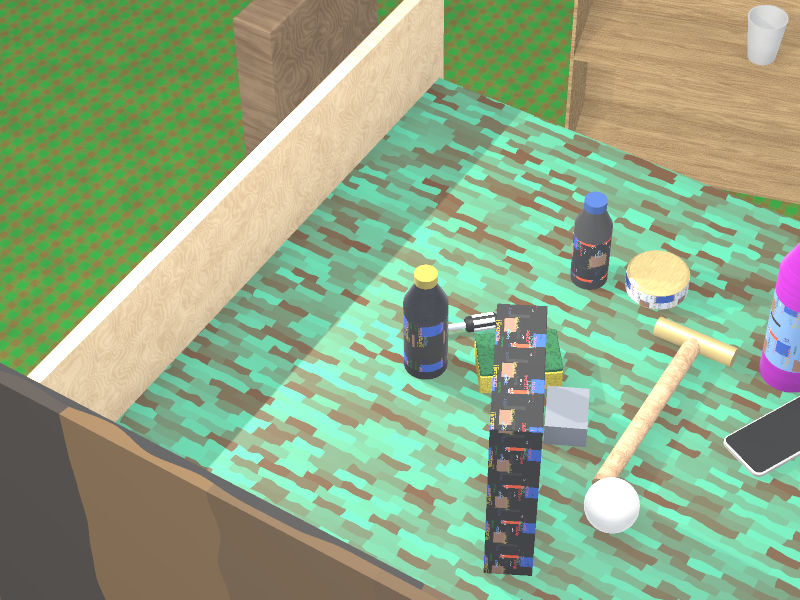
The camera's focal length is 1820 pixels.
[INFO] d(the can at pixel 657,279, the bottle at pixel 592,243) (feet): 0.3
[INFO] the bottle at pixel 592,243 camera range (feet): 7.9
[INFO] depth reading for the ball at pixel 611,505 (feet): 7.0
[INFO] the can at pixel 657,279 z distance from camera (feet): 8.0
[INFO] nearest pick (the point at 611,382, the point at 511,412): point at 511,412
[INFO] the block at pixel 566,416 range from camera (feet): 7.4
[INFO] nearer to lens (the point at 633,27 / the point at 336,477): point at 336,477
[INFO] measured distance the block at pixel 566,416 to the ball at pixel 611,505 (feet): 0.5
